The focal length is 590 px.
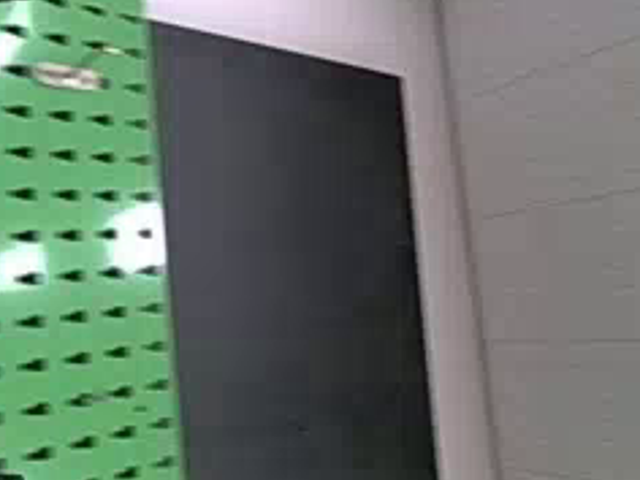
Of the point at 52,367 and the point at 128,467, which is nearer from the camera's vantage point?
the point at 52,367

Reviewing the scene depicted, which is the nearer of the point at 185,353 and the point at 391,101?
the point at 185,353

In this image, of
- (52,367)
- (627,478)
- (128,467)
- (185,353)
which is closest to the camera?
(52,367)

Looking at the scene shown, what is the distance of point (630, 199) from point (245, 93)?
783 millimetres

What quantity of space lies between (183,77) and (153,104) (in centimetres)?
7.3

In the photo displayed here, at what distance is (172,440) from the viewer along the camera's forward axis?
76.4 cm

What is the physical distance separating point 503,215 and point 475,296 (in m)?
0.209

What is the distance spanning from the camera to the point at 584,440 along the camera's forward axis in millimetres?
1247

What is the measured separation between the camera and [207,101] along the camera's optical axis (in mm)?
927

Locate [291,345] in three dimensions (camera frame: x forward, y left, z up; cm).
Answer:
(99.3, 4.8, -17.9)

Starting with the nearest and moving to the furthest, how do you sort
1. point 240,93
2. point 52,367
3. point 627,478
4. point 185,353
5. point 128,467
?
point 52,367, point 128,467, point 185,353, point 240,93, point 627,478

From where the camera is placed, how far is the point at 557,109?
1.265 meters

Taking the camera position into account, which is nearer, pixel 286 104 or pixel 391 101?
pixel 286 104

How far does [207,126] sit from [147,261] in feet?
0.860

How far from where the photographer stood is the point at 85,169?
729 mm

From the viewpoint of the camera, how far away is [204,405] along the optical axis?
87.2cm

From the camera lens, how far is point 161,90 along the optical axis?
0.871 metres

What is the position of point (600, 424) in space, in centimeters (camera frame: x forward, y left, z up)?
(122.0, -58.7, -38.5)

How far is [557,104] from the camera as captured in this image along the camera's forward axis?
4.148ft

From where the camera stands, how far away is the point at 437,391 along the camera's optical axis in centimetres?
128.2

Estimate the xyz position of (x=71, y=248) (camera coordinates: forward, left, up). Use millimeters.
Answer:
(709, 301, -10)

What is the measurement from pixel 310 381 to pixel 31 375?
0.477 m

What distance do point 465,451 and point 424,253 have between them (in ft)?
1.493
